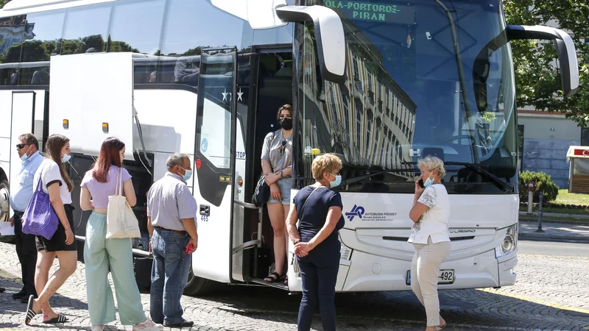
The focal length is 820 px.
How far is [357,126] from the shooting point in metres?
7.92

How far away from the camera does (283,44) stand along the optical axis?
8391mm

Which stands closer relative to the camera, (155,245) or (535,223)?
(155,245)

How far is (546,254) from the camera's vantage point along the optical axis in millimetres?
15938

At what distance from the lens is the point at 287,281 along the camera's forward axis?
8.27 meters

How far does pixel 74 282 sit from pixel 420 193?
4898 millimetres

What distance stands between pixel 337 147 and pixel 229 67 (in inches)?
69.8

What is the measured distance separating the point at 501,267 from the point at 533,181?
19.8 meters

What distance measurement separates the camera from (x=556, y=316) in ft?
30.6

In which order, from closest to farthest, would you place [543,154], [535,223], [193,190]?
[193,190] → [535,223] → [543,154]

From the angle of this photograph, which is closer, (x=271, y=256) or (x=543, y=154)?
(x=271, y=256)

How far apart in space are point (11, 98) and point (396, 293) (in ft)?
22.2

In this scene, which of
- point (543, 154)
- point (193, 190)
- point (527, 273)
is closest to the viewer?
point (193, 190)

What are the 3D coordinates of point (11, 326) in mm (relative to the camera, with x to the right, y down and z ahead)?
(-2647, 1504, 7715)

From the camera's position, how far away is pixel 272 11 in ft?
28.0

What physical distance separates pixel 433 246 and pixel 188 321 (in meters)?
2.43

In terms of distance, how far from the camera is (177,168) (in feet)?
25.4

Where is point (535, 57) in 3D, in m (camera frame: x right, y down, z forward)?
(7.93, -3.55, 27.14)

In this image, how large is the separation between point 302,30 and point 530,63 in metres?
20.6

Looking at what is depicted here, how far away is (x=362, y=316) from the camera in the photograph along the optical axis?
903 cm

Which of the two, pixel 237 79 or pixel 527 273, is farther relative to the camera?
pixel 527 273

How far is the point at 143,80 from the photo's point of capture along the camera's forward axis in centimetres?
1037

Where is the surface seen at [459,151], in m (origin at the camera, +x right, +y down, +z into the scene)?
(1.64, -0.14, 8.20)
